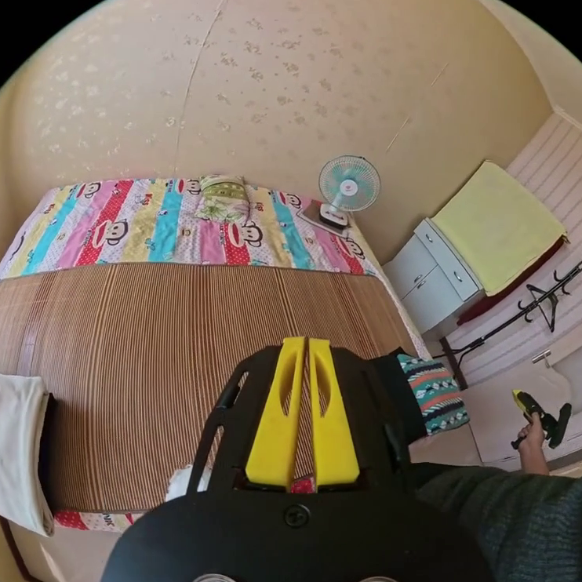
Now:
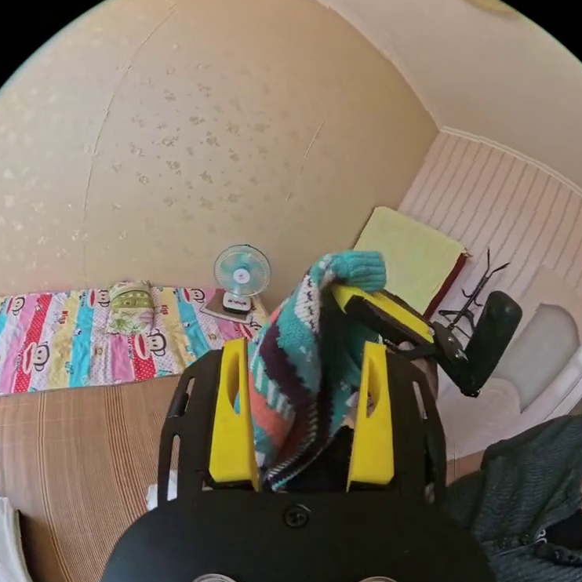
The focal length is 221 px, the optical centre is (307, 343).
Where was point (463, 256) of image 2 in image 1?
[562, 238]
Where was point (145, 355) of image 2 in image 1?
[239, 243]
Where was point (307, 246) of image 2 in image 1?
[411, 178]
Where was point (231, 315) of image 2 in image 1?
[328, 226]
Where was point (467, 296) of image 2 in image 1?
[557, 279]
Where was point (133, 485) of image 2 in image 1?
[210, 370]
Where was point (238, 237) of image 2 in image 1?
[347, 150]
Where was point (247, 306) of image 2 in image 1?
[344, 221]
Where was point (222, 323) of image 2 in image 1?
[318, 231]
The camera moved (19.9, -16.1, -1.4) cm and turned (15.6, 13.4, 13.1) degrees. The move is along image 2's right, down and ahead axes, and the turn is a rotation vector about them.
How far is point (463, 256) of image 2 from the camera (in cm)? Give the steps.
Same point in image 1: (562, 238)
Lens distortion: too large to triangulate
Depth by eye ≈ 154.1 cm
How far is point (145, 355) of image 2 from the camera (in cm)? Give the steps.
Same point in image 1: (239, 243)
Lens distortion: too large to triangulate
Depth by eye ≈ 90.8 cm
